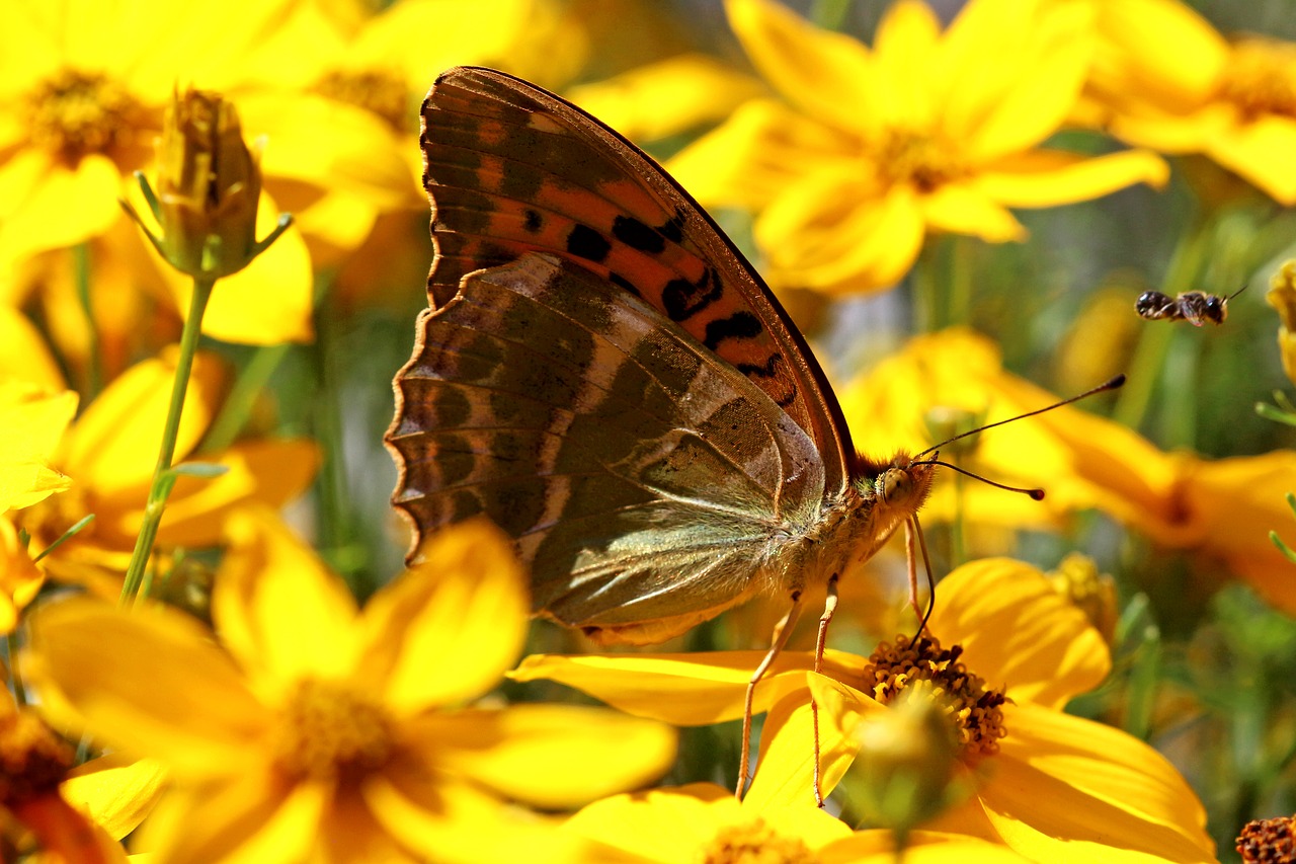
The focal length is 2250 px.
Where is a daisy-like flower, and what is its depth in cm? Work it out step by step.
Position in the image: (986, 710)
Edges: (531, 657), (1199, 803)
Apparent size = √((1199 - 531)² + (803 - 657)²) = 684 px
True size ≈ 4.2 cm
Distance from the camera = focal length × true size / apparent size = 2250 × 4.2 / 684 = 13.8 cm
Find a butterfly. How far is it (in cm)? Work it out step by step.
Position in the image: (619, 384)
Edges: (426, 98), (820, 654)
Apparent size = √((820 - 426)² + (654 - 98)²) = 681 px
True size ≈ 4.7 cm
Distance from the camera = focal length × true size / apparent size = 2250 × 4.7 / 681 = 15.5 cm
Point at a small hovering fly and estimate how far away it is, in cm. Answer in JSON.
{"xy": [1185, 306], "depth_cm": 14.8}
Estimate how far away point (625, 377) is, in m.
0.15
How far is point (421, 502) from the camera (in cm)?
15.3
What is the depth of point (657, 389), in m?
0.16
